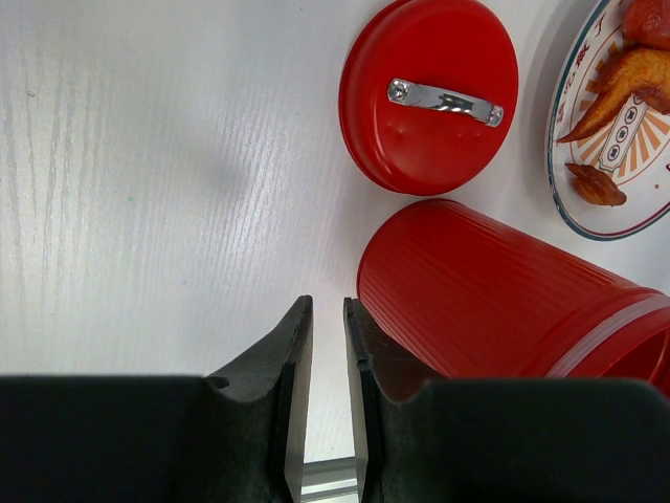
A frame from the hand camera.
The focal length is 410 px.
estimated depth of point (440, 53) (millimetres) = 209
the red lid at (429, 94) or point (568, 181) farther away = point (568, 181)
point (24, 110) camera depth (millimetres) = 172
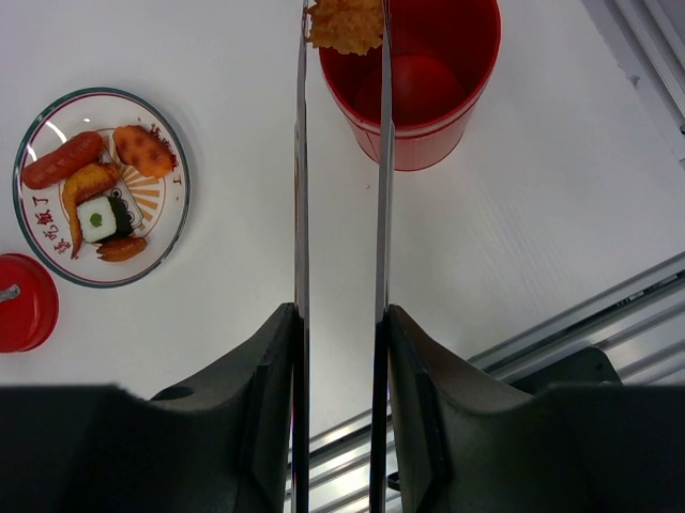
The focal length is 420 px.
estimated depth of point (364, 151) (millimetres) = 388
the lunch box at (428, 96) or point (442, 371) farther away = lunch box at (428, 96)
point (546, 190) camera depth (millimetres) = 371
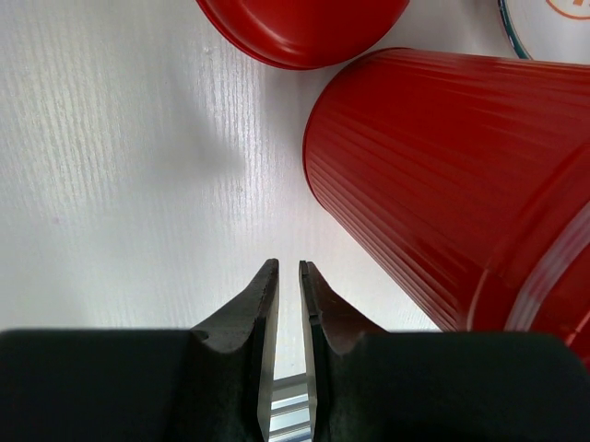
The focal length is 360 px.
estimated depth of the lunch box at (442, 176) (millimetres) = 104
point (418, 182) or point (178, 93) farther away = point (178, 93)
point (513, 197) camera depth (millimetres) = 85
